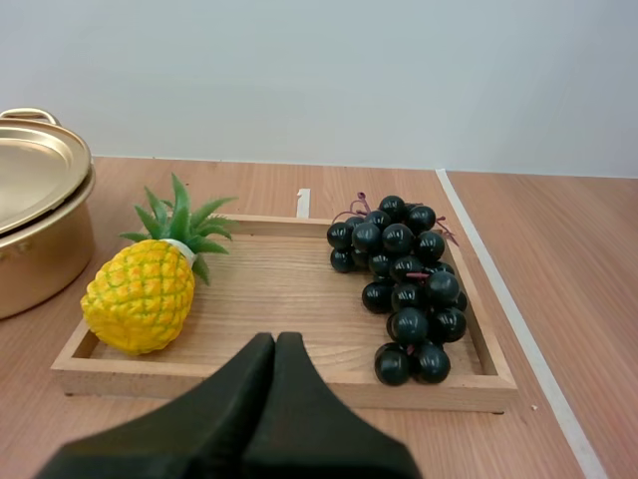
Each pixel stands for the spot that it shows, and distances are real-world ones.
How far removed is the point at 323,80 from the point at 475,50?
0.519 ft

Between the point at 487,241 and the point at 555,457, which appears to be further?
the point at 487,241

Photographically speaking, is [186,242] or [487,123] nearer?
[186,242]

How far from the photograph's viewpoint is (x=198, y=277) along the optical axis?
0.966ft

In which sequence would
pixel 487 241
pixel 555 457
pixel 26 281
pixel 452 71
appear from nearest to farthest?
pixel 555 457 < pixel 26 281 < pixel 487 241 < pixel 452 71

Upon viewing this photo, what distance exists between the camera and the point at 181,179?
0.430m

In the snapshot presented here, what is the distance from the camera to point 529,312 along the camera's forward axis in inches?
11.46

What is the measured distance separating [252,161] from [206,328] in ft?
0.862

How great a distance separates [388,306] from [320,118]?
256mm

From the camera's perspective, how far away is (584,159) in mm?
464

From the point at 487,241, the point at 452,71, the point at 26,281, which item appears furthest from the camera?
the point at 452,71

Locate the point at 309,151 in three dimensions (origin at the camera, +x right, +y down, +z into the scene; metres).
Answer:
(-0.014, -0.110, 0.461)

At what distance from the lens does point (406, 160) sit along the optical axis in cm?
46.7

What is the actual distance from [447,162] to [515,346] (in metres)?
0.264

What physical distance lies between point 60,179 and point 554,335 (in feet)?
1.232

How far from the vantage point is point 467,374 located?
238 millimetres

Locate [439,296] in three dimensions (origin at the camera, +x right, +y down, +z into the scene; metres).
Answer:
(0.068, 0.031, 0.224)

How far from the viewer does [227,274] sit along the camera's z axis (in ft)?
0.979

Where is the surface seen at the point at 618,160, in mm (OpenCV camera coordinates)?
(361, -101, 465)

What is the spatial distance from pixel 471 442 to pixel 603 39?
1.363ft

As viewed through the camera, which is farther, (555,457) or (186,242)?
(186,242)

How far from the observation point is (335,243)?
290 millimetres

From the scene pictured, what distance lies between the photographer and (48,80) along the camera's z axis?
410 millimetres
